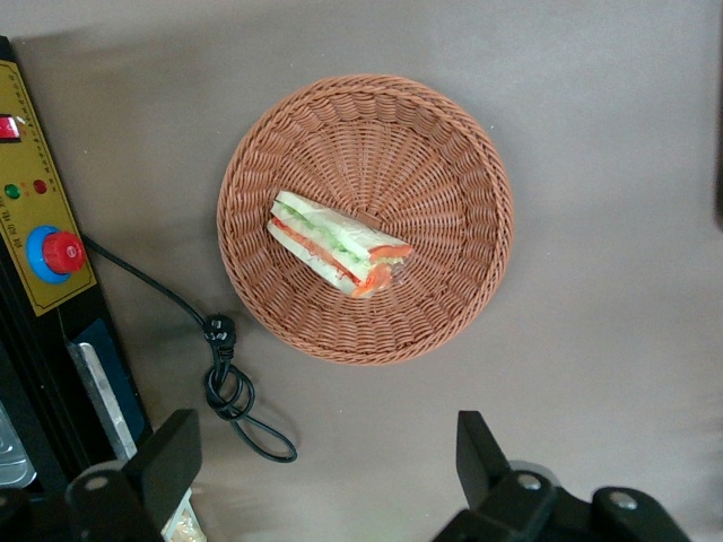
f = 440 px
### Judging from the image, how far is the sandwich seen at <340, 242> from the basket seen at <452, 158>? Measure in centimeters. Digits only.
15

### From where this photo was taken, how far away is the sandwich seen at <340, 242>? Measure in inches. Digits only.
15

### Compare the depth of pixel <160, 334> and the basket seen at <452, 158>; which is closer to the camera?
basket seen at <452, 158>

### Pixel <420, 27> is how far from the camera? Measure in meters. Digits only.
0.43

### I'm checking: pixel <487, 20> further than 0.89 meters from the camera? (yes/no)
No

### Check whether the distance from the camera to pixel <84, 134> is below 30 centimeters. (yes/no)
No

